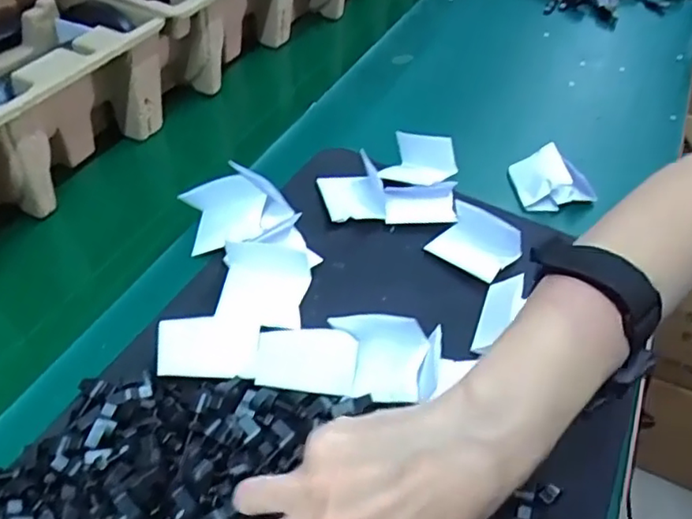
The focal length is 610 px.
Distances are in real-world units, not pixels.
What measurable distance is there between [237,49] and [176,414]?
460 millimetres

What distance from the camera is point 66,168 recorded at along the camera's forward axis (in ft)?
1.731

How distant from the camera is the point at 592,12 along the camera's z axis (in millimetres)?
810

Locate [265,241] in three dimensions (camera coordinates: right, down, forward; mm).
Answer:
(-59, -13, 451)

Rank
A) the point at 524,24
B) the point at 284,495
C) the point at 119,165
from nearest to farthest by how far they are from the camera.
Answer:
1. the point at 284,495
2. the point at 119,165
3. the point at 524,24

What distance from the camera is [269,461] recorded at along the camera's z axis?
34.3 cm

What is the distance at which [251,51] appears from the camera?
2.290 feet

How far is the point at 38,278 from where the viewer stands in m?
0.499

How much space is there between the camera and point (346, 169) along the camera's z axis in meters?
0.538

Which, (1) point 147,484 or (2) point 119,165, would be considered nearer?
(1) point 147,484

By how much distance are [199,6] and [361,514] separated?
1.491ft

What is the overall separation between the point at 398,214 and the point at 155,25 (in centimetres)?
25.6

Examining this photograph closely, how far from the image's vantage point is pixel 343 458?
0.828 ft

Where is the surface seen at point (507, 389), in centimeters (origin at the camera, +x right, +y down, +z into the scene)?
(7.0, 5.6, 26.5)

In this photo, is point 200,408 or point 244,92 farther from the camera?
point 244,92

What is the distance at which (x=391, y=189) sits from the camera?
0.508 metres

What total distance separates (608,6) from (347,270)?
61.3 centimetres

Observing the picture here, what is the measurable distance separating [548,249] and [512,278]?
0.130 metres

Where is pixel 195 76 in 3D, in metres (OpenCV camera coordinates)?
(-0.151, -0.184, 0.614)

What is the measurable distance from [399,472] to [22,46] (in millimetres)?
477

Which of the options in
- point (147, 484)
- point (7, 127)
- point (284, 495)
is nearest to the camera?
point (284, 495)

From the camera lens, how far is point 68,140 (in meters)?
0.514

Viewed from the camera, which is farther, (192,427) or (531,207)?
(531,207)
